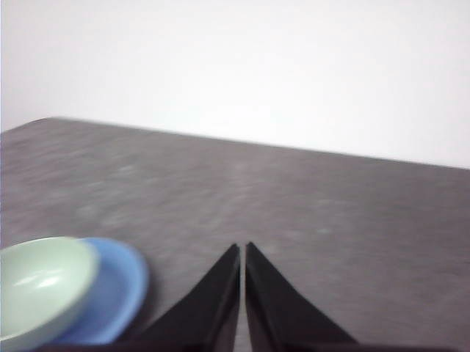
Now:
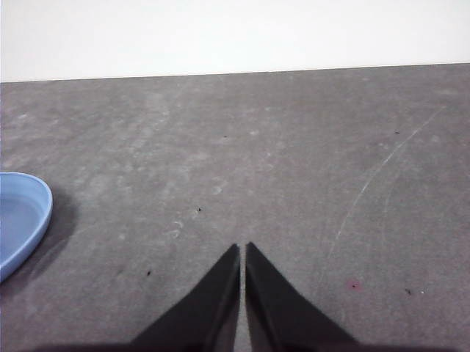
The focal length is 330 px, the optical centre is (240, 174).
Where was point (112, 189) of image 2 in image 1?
[195, 271]
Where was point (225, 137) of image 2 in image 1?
[299, 230]
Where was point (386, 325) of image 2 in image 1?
out of view
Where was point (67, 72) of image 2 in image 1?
[167, 126]
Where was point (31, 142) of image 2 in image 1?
[133, 200]
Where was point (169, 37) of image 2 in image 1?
[259, 111]
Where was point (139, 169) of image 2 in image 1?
[219, 252]
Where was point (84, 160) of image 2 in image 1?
[174, 231]
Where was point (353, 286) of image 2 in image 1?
out of view
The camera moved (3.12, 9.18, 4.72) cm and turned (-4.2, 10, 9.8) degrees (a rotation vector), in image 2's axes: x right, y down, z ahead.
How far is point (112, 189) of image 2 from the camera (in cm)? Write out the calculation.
In image 1: (195, 271)
Lens distortion: small
Without the rotation = (195, 271) rotated by (4.2, -10, -9.8) degrees = (152, 259)
Disparity in y = 259 − 189 = 70 px
Pixels from centre = 259 − 174 = 85 px
Depth = (focal length × move down − pixels from centre × move ahead) ÷ disparity = (330 × 9.18 − 85 × 4.72) ÷ 70 = (3029.4 − 401.2) ÷ 70 = 2628.2 ÷ 70 = 37.5 cm
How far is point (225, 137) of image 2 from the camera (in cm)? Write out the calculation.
In image 1: (299, 230)
Lens distortion: small
Without the rotation = (299, 230) rotated by (4.2, -10, -9.8) degrees = (247, 199)
Disparity in y = 199 − 137 = 62 px
Pixels from centre = 199 − 174 = 25 px
Depth = (focal length × move down − pixels from centre × move ahead) ÷ disparity = (330 × 9.18 − 25 × 4.72) ÷ 62 = (3029.4 − 118) ÷ 62 = 2911.4 ÷ 62 = 47.0 cm
